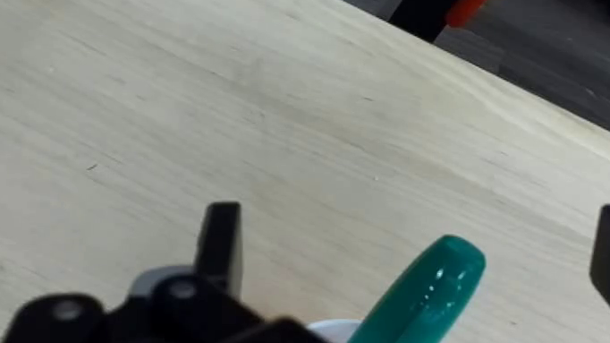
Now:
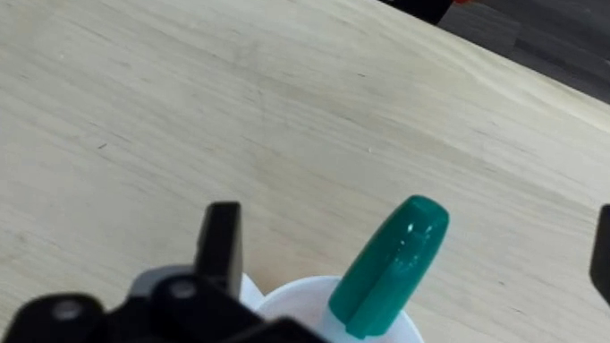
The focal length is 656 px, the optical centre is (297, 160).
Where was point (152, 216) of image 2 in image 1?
[144, 244]
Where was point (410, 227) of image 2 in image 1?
[440, 271]
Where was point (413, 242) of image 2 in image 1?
[444, 288]
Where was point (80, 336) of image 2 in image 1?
on the gripper
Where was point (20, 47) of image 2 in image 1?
[5, 58]
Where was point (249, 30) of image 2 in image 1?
[251, 48]
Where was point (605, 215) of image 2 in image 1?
on the gripper
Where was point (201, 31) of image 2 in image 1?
[200, 48]
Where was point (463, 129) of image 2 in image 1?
[473, 158]
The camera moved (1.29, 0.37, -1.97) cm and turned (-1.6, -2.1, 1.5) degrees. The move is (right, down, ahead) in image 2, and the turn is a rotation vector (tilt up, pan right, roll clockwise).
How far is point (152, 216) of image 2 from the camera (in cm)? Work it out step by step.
Same point in image 1: (144, 244)
Lens distortion: small
Without the rotation = (144, 244) rotated by (1.6, 2.1, -1.5) degrees = (172, 228)
Shift in x = 172 - 152 = 20 px
Pixels from centre = 172 - 297 = -125 px
Depth = (focal length × move right - pixels from centre × move ahead) / shift = (656 × 1.29 - (-125) × (-1.97)) / 20 = (846.24 - 246.25) / 20 = 599.99 / 20 = 30.0 cm
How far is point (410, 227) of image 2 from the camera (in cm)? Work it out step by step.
Same point in image 1: (440, 271)
Lens distortion: small
Without the rotation = (440, 271) rotated by (1.6, 2.1, -1.5) degrees = (467, 249)
Shift in x = 467 - 410 = 57 px
Pixels from centre = 467 - 297 = 170 px
Depth = (focal length × move right - pixels from centre × move ahead) / shift = (656 × 1.29 - 170 × (-1.97)) / 57 = (846.24 - (-334.9)) / 57 = 1181.14 / 57 = 20.7 cm
